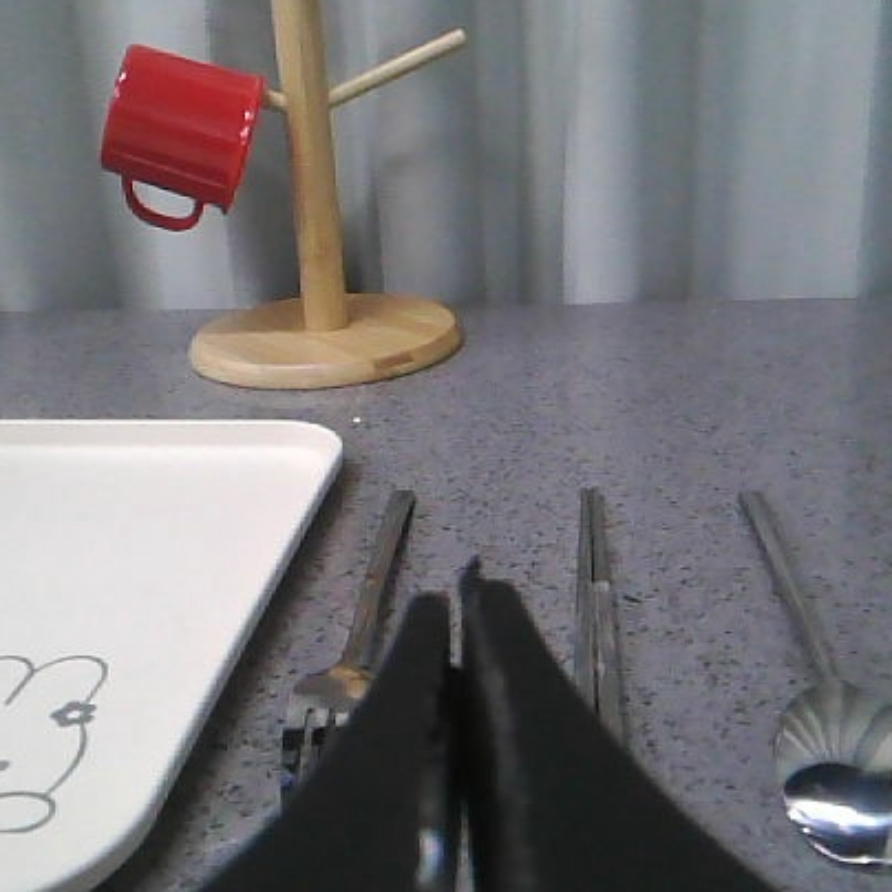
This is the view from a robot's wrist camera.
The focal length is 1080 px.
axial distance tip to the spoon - 11 cm.
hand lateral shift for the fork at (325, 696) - 3 cm to the left.
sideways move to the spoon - 9 cm to the right.
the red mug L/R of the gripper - Left.
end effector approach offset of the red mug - 43 cm.
